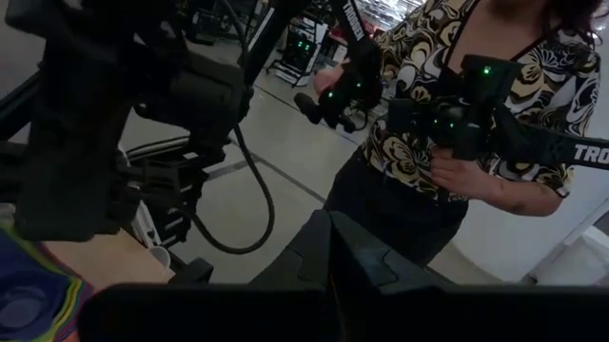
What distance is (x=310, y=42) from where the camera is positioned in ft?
17.091

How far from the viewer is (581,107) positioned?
1.739 ft

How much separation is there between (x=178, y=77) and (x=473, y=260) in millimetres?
2820

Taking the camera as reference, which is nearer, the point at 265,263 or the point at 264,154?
the point at 265,263

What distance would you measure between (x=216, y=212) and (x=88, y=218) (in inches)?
66.60

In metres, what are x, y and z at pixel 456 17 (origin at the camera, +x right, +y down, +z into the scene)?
(0.288, -0.302, 0.589)

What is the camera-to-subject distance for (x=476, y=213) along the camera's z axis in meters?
2.462

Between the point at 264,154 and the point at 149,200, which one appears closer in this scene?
the point at 149,200

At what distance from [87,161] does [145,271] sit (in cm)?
21.2

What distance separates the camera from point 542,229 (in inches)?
87.45

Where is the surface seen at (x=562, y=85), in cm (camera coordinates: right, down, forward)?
(44.4, -15.3, 52.8)

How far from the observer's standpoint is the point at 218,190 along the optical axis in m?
2.050

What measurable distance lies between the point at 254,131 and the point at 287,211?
1192 millimetres

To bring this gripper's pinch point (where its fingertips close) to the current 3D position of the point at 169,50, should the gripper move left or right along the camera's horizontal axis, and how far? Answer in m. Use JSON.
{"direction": "left", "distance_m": 0.107}

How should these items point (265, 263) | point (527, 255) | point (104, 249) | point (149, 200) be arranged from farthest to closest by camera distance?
point (527, 255), point (265, 263), point (104, 249), point (149, 200)

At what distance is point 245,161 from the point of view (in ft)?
8.239

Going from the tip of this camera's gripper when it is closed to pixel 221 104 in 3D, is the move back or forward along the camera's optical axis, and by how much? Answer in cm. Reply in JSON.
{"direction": "forward", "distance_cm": 15.0}

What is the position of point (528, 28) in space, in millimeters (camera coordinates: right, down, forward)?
(393, -259, 540)

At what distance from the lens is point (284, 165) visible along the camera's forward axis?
2.706 m

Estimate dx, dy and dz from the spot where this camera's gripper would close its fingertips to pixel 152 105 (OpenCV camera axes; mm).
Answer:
(-131, -73, 131)

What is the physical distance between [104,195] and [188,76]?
0.365 feet

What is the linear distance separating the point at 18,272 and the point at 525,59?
0.758m

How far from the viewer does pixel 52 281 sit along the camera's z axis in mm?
267

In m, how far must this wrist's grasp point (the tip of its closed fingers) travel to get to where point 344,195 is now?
0.751

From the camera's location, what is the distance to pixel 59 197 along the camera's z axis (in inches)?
8.50

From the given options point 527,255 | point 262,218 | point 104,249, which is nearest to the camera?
point 104,249

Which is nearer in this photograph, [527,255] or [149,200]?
[149,200]
